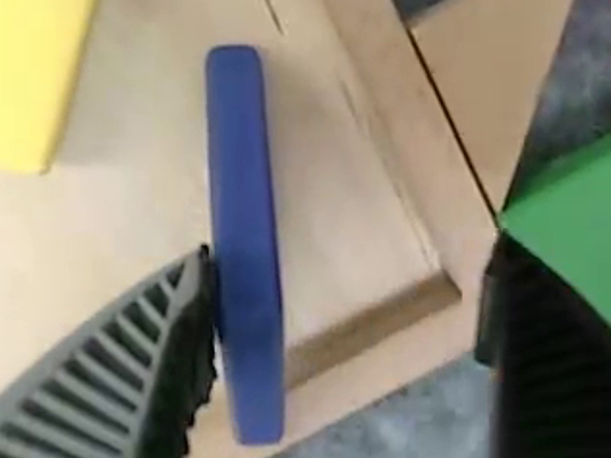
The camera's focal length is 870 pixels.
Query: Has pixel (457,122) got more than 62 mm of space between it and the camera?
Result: yes
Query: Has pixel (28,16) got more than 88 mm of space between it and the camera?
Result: yes
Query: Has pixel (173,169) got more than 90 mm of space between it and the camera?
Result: yes
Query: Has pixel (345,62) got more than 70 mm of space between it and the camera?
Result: yes
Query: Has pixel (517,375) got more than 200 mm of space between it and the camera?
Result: no
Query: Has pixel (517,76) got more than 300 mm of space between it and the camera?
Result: no
